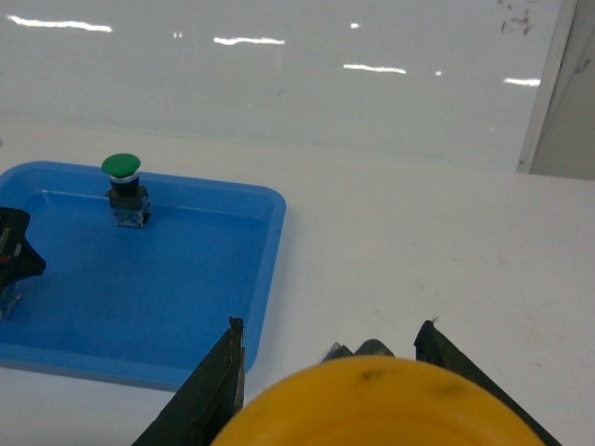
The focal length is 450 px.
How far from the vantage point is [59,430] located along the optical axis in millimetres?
319

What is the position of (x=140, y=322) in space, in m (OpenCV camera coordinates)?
(-0.141, 0.090, 0.396)

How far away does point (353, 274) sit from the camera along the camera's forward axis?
47.2 centimetres

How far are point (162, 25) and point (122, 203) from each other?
30.3 centimetres

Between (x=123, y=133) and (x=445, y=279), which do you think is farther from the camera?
(x=123, y=133)

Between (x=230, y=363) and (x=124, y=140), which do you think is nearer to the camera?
(x=230, y=363)

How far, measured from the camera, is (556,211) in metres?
0.594

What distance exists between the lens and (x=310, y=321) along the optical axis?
1.368ft

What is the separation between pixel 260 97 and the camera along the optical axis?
0.663 meters

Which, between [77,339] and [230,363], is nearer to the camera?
[230,363]

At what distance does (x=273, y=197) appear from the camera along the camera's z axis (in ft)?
1.674

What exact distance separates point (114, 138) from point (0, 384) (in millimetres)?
405

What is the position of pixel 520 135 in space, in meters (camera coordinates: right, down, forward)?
(0.323, -0.127, 0.665)

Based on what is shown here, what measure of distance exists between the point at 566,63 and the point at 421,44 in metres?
0.199

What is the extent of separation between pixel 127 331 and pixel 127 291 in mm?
50

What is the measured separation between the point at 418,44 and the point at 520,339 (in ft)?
1.355

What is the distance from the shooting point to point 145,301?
0.416 meters

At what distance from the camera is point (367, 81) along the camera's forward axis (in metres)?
0.648

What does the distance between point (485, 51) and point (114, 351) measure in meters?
0.594

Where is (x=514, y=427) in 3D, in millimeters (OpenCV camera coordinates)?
(34, 32, 69)

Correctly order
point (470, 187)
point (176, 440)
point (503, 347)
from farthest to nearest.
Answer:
point (470, 187)
point (503, 347)
point (176, 440)

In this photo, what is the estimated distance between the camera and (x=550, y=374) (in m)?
0.395

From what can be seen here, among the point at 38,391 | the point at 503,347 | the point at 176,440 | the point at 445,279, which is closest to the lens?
the point at 176,440
